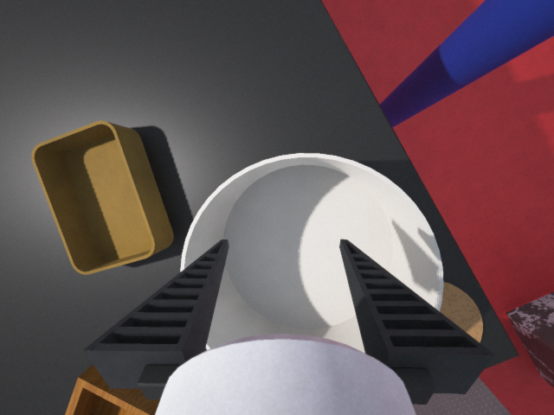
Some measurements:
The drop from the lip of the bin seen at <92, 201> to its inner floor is 3.3 cm.
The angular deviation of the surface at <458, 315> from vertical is 90°.
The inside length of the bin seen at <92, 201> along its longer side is 13.5 cm.
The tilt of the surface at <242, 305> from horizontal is 88°.
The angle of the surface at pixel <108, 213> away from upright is 90°.
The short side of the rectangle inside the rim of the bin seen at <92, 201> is 9.2 cm.
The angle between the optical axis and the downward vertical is 9°.
